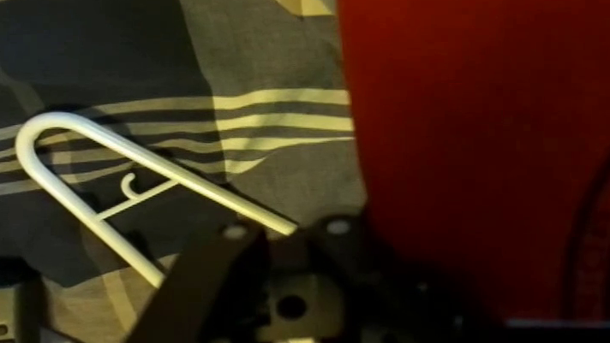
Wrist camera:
Question: I'd like to know the distance between the point at x=37, y=187 and the point at x=260, y=186. [centimeters]
Answer: 10.3cm.

Question: How far away does the point at x=571, y=38 sit from the point where this was shot? [centimeters]
Answer: 9.7cm.

Question: 15cm: is the point at x=516, y=150 farther than that from the camera? (Y/N)
Answer: N.

Question: Tell me the distance from the viewpoint to the point at x=151, y=68. [centimeters]
Answer: 28.2cm.

